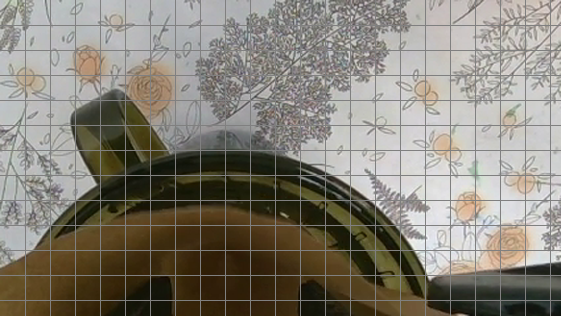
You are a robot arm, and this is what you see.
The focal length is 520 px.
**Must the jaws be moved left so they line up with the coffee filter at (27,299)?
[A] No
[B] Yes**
B

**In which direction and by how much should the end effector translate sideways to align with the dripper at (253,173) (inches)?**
right by 0.2 inches

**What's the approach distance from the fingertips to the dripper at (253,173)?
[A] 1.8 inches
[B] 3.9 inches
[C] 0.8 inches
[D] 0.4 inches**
D

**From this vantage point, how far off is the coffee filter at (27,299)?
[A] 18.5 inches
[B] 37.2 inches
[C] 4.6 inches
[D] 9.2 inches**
C

